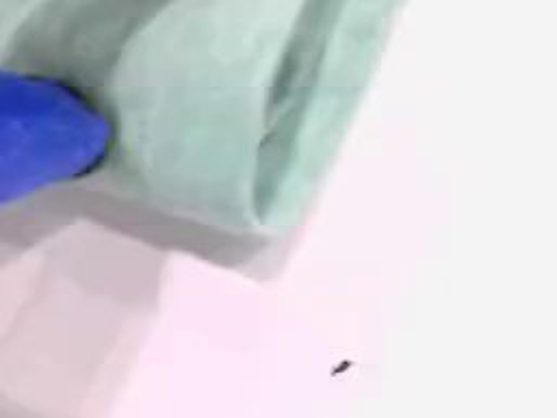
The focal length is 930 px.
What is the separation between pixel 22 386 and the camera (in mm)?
149

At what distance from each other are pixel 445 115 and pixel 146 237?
53 millimetres

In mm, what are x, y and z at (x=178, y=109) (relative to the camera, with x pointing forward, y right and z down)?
(135, -15, -16)

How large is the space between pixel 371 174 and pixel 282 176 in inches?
0.62

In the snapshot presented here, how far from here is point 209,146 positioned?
13.5cm

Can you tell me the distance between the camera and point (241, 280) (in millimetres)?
148

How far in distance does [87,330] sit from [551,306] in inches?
2.75

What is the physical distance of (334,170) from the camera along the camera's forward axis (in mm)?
151

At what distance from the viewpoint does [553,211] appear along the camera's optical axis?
14.2cm

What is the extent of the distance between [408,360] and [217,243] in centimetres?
3.5

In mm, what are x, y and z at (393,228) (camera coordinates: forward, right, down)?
(146, 17, 3)

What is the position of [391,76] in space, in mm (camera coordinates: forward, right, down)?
(154, 18, -24)

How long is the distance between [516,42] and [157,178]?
63 millimetres

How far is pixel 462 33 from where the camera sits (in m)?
0.154

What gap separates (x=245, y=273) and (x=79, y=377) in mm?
32

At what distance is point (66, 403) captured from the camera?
0.147m

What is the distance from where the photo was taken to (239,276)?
0.148 m

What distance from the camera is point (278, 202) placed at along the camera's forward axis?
0.142 metres
